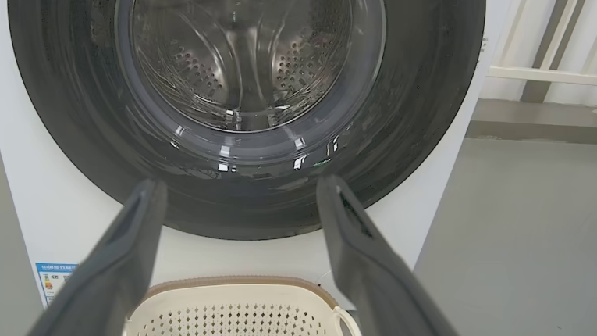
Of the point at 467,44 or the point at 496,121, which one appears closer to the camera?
the point at 467,44

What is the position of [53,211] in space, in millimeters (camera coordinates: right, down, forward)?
(-311, 58, 466)

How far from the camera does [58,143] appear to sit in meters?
0.39

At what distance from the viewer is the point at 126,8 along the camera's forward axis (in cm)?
37.0

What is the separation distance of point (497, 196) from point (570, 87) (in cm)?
79.8

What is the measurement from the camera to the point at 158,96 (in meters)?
0.44

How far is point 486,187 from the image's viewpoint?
1152 mm

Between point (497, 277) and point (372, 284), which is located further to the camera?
point (497, 277)

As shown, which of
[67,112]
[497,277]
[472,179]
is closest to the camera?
[67,112]

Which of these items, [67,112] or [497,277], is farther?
[497,277]

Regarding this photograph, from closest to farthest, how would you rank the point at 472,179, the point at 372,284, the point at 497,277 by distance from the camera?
the point at 372,284 → the point at 497,277 → the point at 472,179

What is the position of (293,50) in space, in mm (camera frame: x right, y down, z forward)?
(-5, -143, 464)

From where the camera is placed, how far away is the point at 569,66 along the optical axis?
4.914 feet

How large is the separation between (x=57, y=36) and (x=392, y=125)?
14.76 inches

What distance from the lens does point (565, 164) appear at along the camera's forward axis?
1.34m

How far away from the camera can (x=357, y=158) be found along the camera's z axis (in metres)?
0.48

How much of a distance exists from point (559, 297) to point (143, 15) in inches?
35.28

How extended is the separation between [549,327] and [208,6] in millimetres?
788

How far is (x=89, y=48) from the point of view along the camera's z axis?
369 mm

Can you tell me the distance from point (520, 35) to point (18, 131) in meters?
1.57

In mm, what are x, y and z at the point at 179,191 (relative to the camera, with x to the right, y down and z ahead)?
(-143, 30, 459)

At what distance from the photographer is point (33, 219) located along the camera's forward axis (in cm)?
46.8

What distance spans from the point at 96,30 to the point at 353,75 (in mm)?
296
